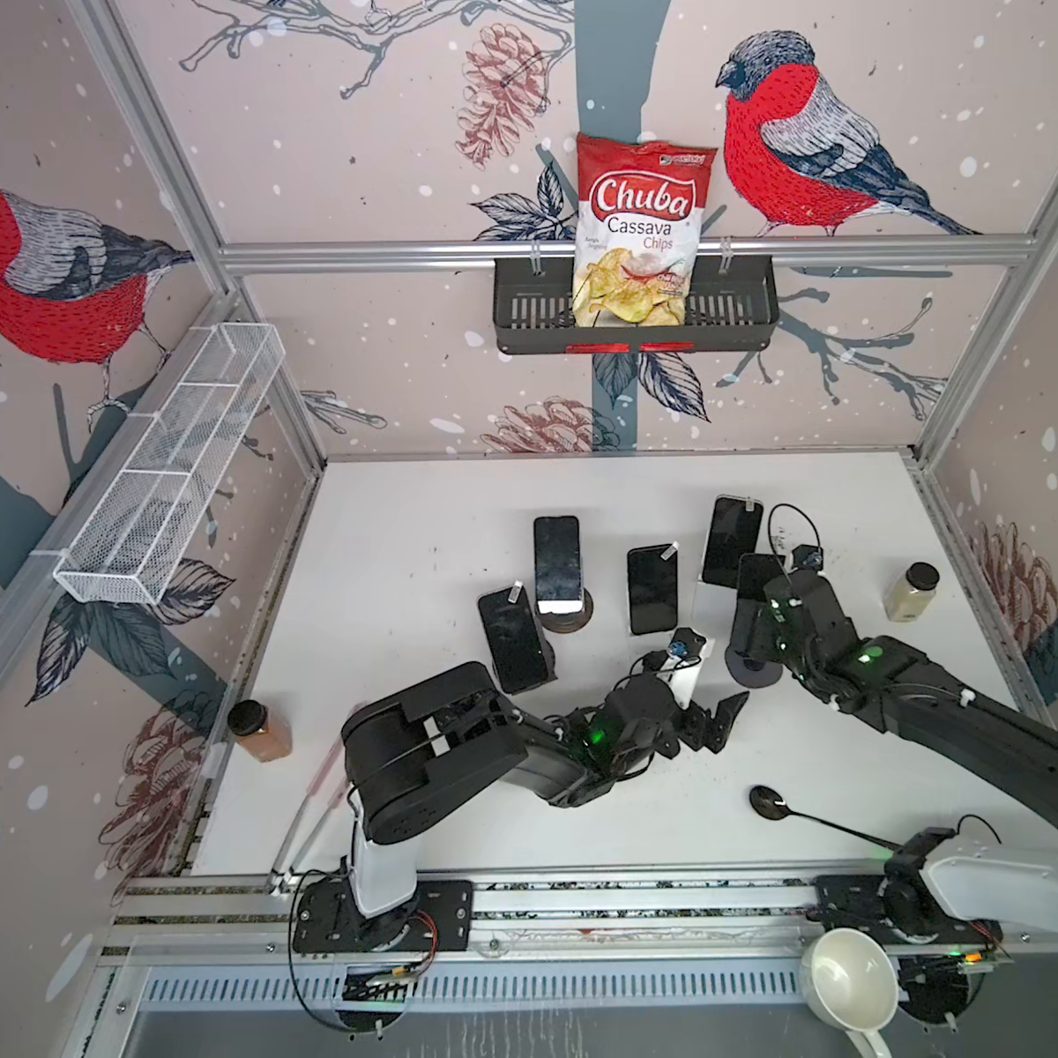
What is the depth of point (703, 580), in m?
0.99
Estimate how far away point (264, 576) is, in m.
1.11
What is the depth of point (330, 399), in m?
1.18
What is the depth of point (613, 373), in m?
1.15
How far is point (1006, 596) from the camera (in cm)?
104.9
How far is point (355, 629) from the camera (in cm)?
101.1
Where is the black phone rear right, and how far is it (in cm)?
(726, 548), 97.6 cm
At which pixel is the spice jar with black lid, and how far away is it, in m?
(912, 592), 0.937 m
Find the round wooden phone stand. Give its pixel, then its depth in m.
(562, 616), 0.958 m
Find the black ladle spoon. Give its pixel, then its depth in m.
(767, 802), 0.810 m
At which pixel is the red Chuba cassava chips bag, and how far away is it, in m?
(639, 204), 0.844 m
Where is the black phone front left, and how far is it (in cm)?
(516, 645), 90.1 cm
